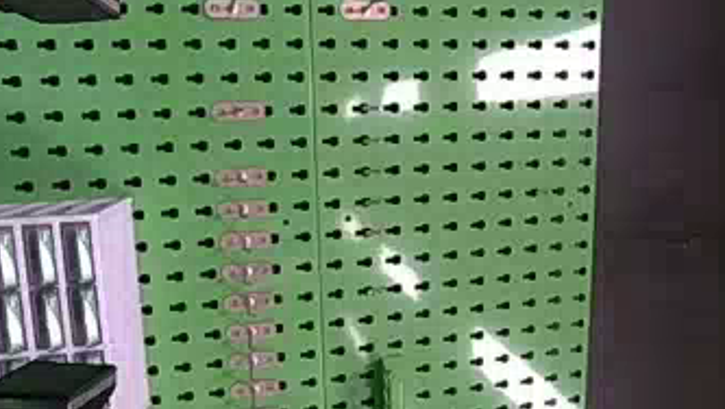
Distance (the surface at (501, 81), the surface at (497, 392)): 55.3 cm.
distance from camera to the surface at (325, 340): 78.5 cm.
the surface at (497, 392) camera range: 87.0 cm.
